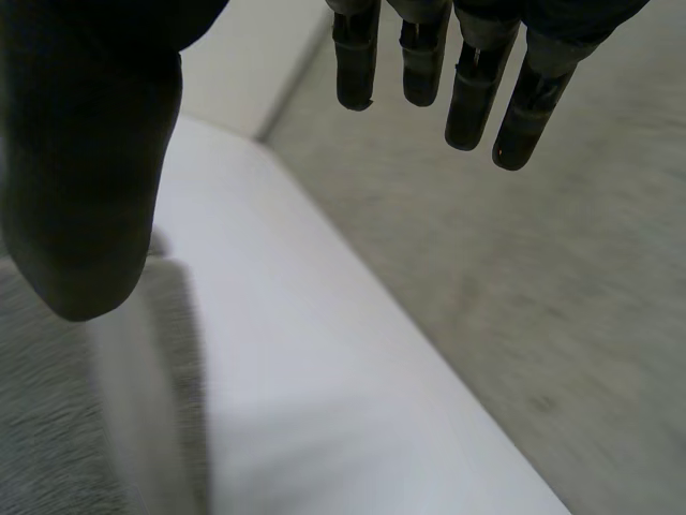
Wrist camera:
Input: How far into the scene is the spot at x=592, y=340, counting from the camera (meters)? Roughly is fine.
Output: 0.53 m
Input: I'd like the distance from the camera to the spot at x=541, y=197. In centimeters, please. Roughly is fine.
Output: 58 cm
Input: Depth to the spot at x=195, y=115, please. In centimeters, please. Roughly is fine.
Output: 85 cm
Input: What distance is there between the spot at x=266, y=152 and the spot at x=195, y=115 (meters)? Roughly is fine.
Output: 0.16 m
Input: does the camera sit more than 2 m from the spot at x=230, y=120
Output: no
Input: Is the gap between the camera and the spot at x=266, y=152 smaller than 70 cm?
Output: no
